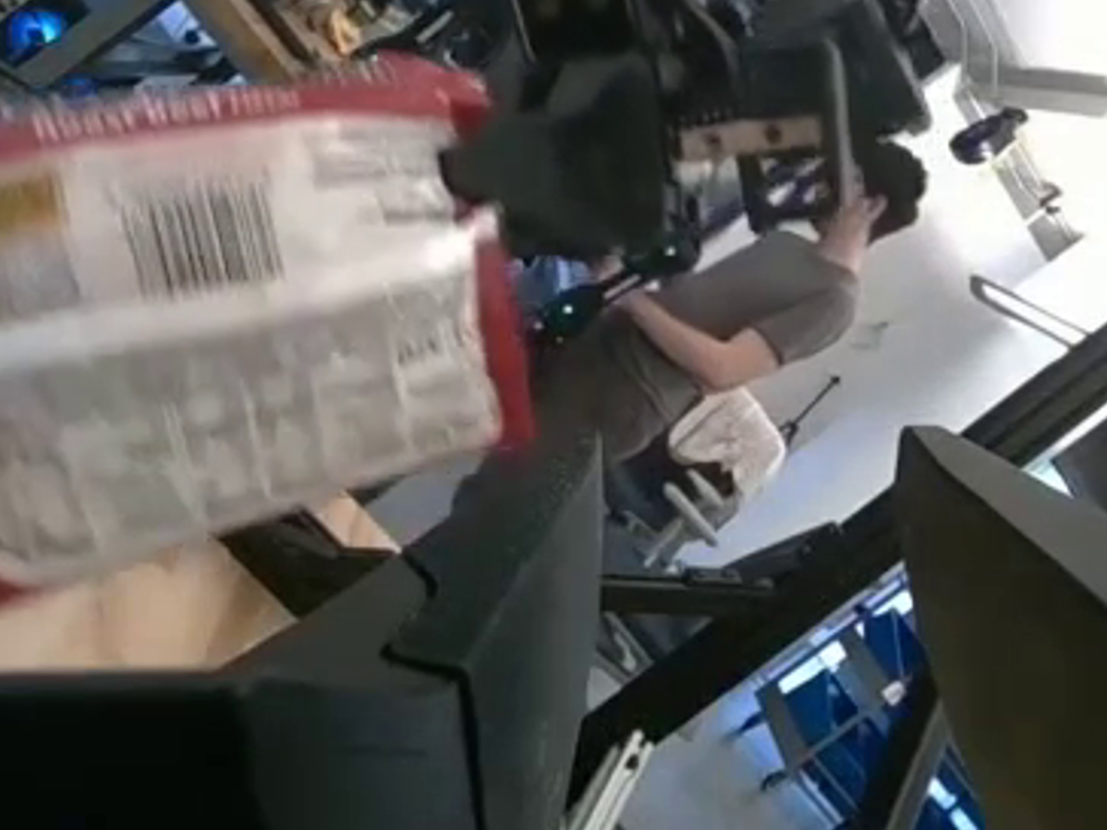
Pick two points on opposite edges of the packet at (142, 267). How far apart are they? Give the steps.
True span ≈ 10.4 cm
Edges: (117, 101), (185, 540)
Span in pixels = √((185 − 117)² + (540 − 101)²) = 444 px
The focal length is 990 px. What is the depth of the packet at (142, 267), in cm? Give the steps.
Depth = focal length × true span ÷ span in pixels = 990 × 10.4 ÷ 444 = 23.2 cm
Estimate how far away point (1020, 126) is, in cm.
495.4
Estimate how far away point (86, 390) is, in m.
0.22
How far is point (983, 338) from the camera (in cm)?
501.4
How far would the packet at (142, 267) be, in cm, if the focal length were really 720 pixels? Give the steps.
Depth = focal length × true span ÷ span in pixels = 720 × 10.4 ÷ 444 = 16.9 cm
